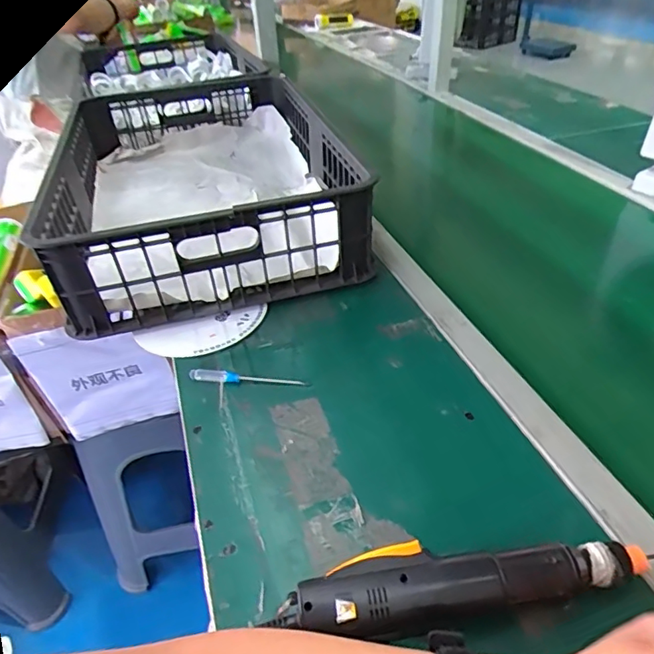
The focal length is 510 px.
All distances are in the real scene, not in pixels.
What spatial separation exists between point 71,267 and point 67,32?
1.250 metres

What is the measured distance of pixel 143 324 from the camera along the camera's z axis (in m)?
0.632

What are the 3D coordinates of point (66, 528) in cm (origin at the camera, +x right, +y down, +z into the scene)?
(-64.2, 49.6, 126.6)

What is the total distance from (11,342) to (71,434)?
7.65 inches

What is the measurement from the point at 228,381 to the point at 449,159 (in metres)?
1.294

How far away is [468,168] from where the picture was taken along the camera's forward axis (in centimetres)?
162.8

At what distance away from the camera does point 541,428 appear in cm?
48.4

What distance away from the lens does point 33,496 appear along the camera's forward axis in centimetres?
129.5

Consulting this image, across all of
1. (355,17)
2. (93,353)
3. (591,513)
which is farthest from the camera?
(355,17)

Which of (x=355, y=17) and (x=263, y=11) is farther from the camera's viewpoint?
(x=355, y=17)

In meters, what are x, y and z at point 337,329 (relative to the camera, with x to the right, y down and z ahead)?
(0.013, 0.003, 0.607)

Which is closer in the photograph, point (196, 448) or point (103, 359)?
point (196, 448)

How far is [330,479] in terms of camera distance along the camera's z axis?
453mm

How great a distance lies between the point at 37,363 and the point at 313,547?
511 mm

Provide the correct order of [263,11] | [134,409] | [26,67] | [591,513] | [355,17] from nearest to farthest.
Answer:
[591,513] < [134,409] < [263,11] < [26,67] < [355,17]

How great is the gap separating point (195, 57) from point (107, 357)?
1.029 meters

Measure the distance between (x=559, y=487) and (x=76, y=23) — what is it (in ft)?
5.181

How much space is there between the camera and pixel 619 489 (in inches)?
17.18

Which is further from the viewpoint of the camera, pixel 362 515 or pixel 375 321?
pixel 375 321

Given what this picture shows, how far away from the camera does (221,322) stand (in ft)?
2.081

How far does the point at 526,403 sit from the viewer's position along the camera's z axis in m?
0.509

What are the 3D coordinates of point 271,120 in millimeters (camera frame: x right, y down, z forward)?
(-108, -404, 1005)

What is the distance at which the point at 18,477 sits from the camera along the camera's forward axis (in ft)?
4.227
